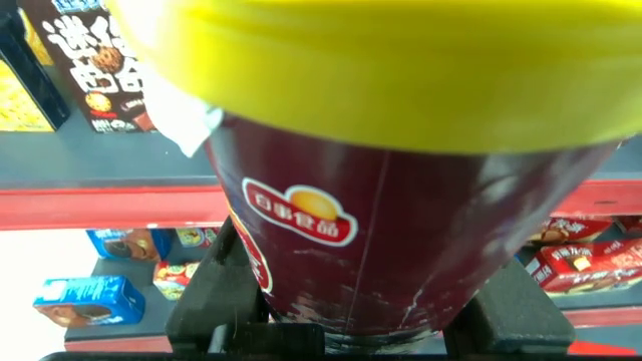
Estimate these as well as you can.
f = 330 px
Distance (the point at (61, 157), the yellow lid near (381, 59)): 15.1 inches
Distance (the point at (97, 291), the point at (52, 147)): 13.3 inches
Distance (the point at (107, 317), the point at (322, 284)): 26.8 inches
